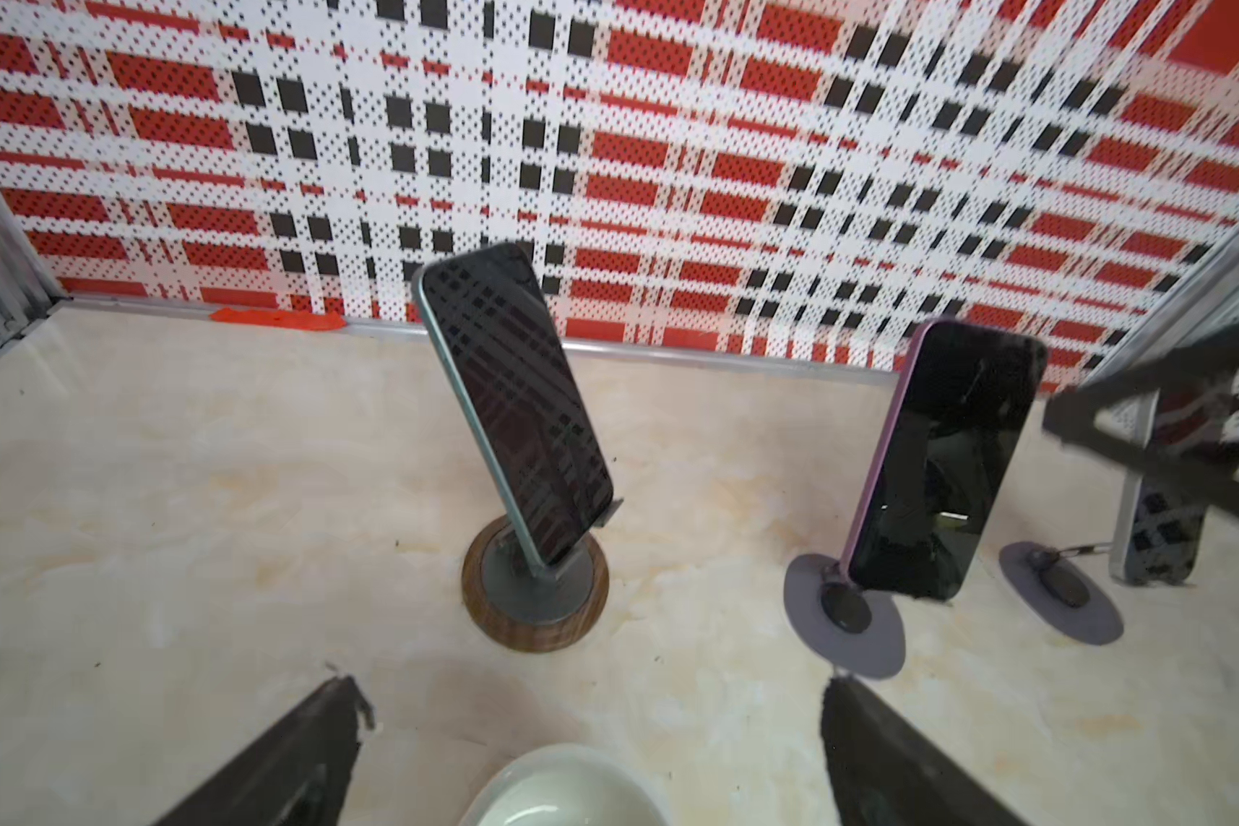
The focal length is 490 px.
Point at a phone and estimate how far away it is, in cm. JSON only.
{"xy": [972, 374], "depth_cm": 25.3}
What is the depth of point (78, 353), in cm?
38.3
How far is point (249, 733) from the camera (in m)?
0.234
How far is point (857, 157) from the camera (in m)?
0.457
